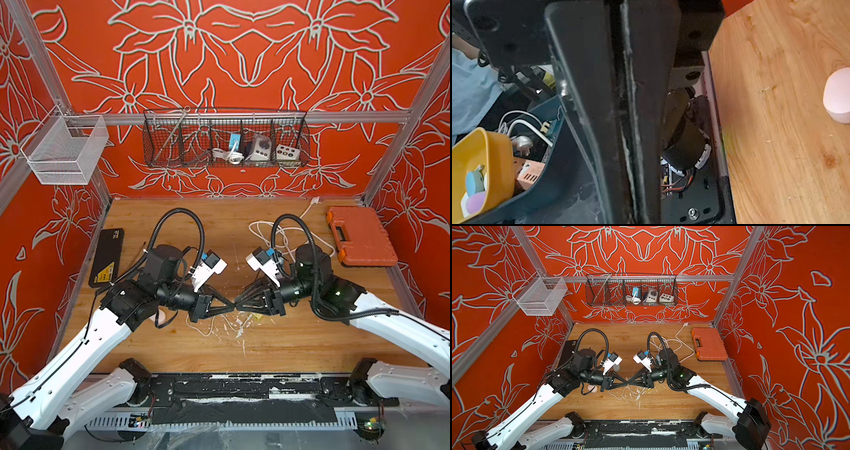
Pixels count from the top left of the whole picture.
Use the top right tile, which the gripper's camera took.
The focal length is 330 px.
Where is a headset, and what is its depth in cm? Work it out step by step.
Location: (846, 95)
Endpoints: (846, 67), (846, 124)
Size in the image = 124 − 67 = 57 px
Actual size ≈ 6.1 cm
Distance = focal length × actual size / size in the image = 330 × 6.1 / 57 = 35.3 cm
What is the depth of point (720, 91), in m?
0.535
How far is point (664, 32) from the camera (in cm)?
12.1
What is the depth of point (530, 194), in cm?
61.5
